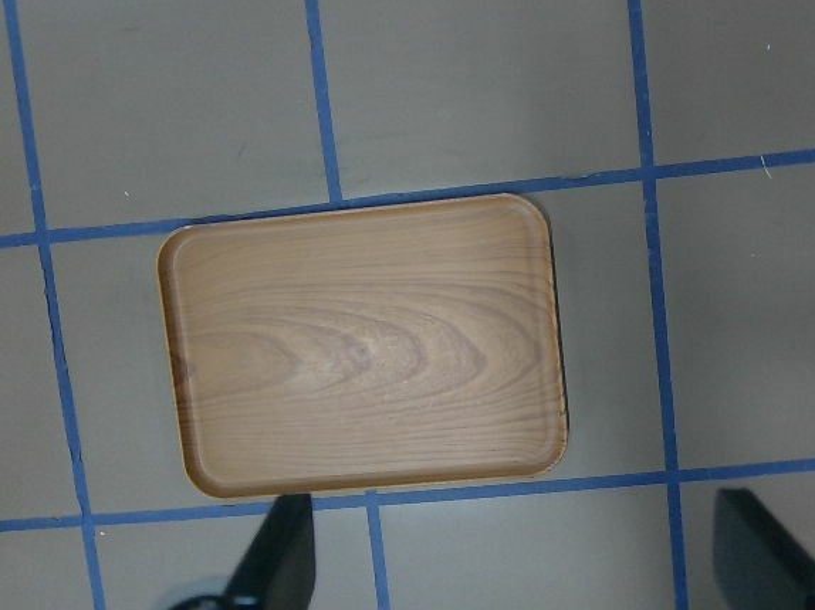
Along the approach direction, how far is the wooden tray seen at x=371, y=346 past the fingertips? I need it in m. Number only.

0.362

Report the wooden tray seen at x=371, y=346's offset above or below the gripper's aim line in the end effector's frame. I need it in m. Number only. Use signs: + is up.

-0.044

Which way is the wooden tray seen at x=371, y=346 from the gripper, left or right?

left

